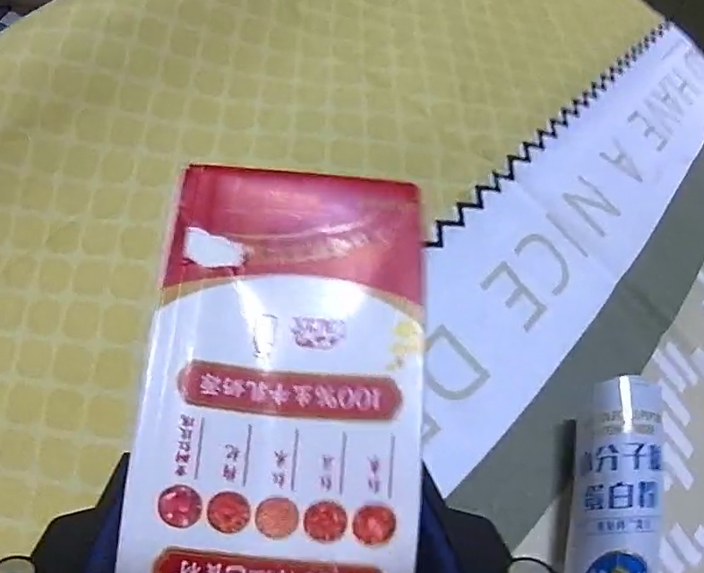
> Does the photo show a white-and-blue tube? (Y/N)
Y
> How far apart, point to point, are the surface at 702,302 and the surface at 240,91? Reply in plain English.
Best guess: 0.170 m.
